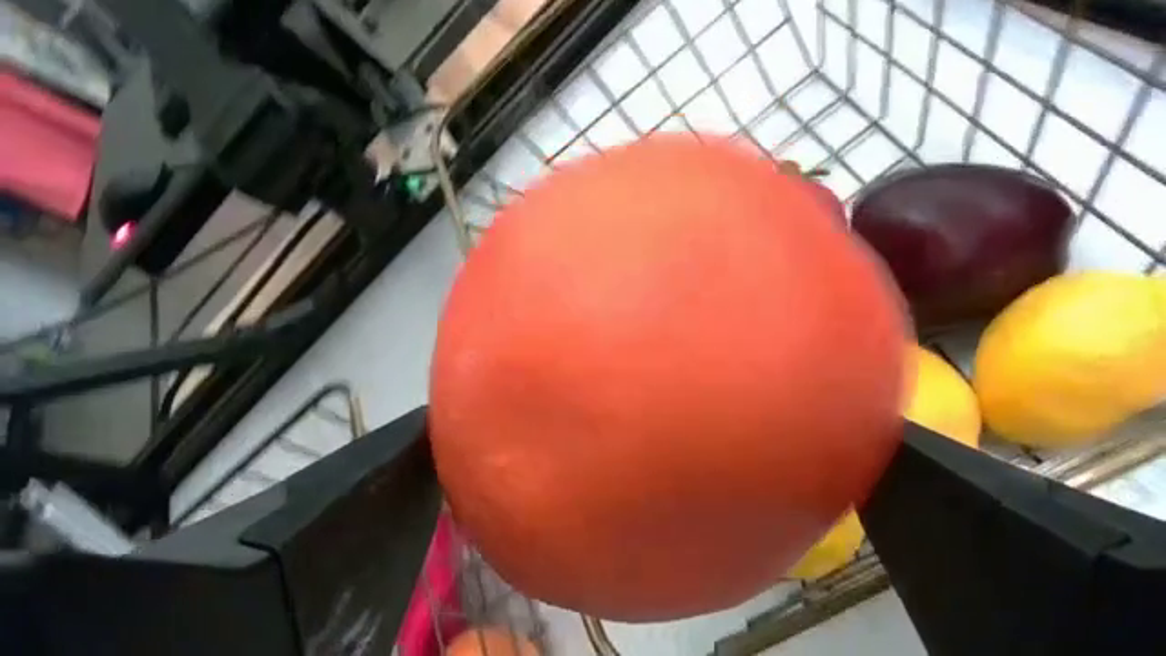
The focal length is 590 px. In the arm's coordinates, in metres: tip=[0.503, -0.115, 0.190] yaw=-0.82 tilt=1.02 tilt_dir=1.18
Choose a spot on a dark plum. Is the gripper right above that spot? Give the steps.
Dark plum: pixel (962, 230)
Where the gripper would land: (640, 430)
Offset right in the picture ≈ 0.071 m
Offset up in the picture ≈ 0.097 m
Picture right, in the arm's axes = (cos(yaw), sin(yaw)) = (cos(-0.82), sin(-0.82)) = (0.682, -0.731)
Picture up, in the arm's axes = (-sin(yaw), cos(yaw)) = (0.731, 0.682)
Move = offset right * picture right + offset up * picture up = 0.071 * (0.682, -0.731) + 0.097 * (0.731, 0.682) = (0.119, 0.014) m
Goal = tip + move = (0.503, -0.115) + (0.119, 0.014) = (0.622, -0.101) m
Distance to move = sqrt(0.119^2 + 0.014^2) = 0.120 m
Lined up (within 0.02 m)? 0.120 >= 0.02, so no
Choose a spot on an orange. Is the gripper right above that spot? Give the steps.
Orange: pixel (665, 372)
Where the gripper would land: (640, 430)
Offset right in the picture ≈ 0.024 m
Offset up in the picture ≈ -0.010 m (measured in the arm's xy plane; from this camera angle, the point appears above the landing spot)
Picture right, in the arm's axes = (cos(yaw), sin(yaw)) = (cos(-0.82), sin(-0.82)) = (0.682, -0.731)
Picture up, in the arm's axes = (-sin(yaw), cos(yaw)) = (0.731, 0.682)
Move = offset right * picture right + offset up * picture up = 0.024 * (0.682, -0.731) + (-0.010) * (0.731, 0.682) = (0.009, -0.024) m
Goal = tip + move = (0.503, -0.115) + (0.009, -0.024) = (0.512, -0.139) m
Distance to move = sqrt(0.009^2 + (-0.024)^2) = 0.026 m
Lined up (within 0.02 m)? 0.026 >= 0.02, so no
